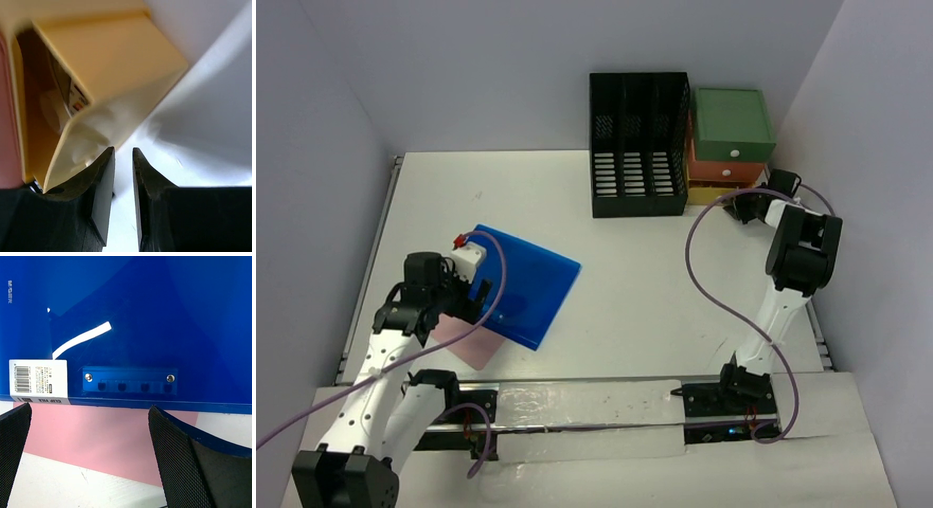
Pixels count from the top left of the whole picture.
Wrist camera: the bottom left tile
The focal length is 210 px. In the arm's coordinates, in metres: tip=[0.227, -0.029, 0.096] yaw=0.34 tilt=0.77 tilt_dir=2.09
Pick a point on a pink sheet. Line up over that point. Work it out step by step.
Pink sheet: pixel (97, 434)
Spot straight below the gripper: (104, 390)
Error right in the image ≈ -0.009 m
Error up in the image ≈ -0.055 m
Image right, in the arm's axes = (cos(yaw), sin(yaw)) = (cos(0.34), sin(0.34)) = (0.943, 0.333)
Image up, in the arm's axes = (-sin(yaw), cos(yaw)) = (-0.333, 0.943)
Move = error right × image right + error up × image up = -0.009 × (0.943, 0.333) + (-0.055) × (-0.333, 0.943) = (0.010, -0.055) m
New position = tip + move = (0.227, -0.029) + (0.010, -0.055) = (0.237, -0.084) m
Length of the move = √(0.010² + (-0.055)²) = 0.056 m
Lined up already (within 0.02 m)? 0.056 ≥ 0.02, so no
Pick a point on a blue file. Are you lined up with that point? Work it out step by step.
Blue file: pixel (139, 319)
Spot straight below the gripper: (104, 390)
Error right in the image ≈ 0.036 m
Error up in the image ≈ 0.076 m
Image right, in the arm's axes = (cos(yaw), sin(yaw)) = (cos(0.34), sin(0.34)) = (0.943, 0.333)
Image up, in the arm's axes = (-sin(yaw), cos(yaw)) = (-0.333, 0.943)
Move = error right × image right + error up × image up = 0.036 × (0.943, 0.333) + 0.076 × (-0.333, 0.943) = (0.009, 0.084) m
New position = tip + move = (0.227, -0.029) + (0.009, 0.084) = (0.236, 0.055) m
Length of the move = √(0.009² + 0.084²) = 0.084 m
Lined up (within 0.02 m)? 0.084 ≥ 0.02, so no
